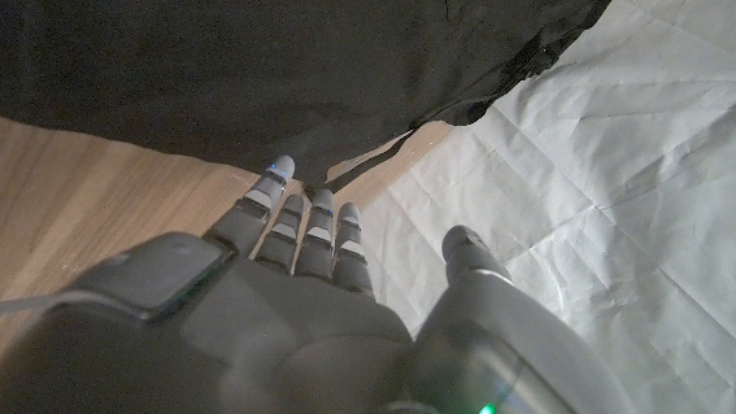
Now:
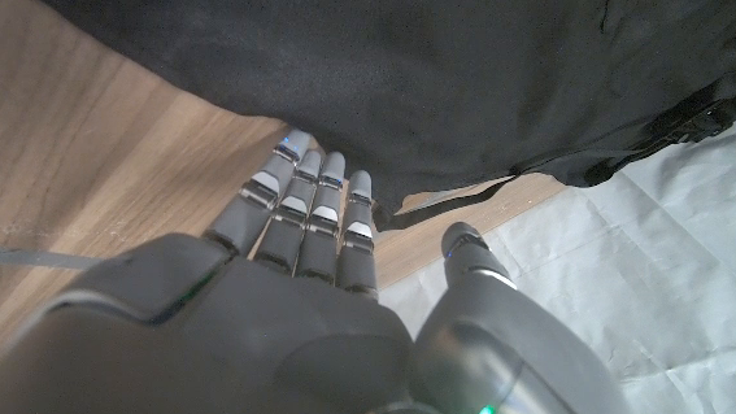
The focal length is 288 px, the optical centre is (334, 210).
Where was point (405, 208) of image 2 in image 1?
[330, 177]
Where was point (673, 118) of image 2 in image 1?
[517, 62]
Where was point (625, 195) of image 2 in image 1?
[497, 124]
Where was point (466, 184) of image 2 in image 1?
[376, 146]
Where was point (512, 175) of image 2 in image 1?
[411, 129]
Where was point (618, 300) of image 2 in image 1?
[498, 207]
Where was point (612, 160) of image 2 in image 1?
[482, 101]
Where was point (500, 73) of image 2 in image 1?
[381, 61]
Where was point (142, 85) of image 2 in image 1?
[78, 139]
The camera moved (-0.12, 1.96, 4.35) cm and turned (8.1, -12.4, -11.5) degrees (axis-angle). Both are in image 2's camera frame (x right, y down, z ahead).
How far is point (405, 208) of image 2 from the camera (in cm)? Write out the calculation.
Match in image 1: (330, 177)
Lens distortion: small
Without the rotation = (330, 177) rotated by (-8.1, 12.4, 11.5) degrees = (395, 224)
Disparity in y = 224 − 208 = 16 px
Pixels from centre = 224 − 210 = 14 px
Depth = (focal length × move down − pixels from centre × move ahead) / disparity = (288 × 1.96 − 14 × 4.35) / 16 = (564.48 − 60.9) / 16 = 503.58 / 16 = 31.5 cm
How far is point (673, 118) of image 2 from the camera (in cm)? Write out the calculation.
Match in image 1: (517, 62)
Lens distortion: small, but non-square pixels can throw off triangulation
Depth ≈ 33.2 cm
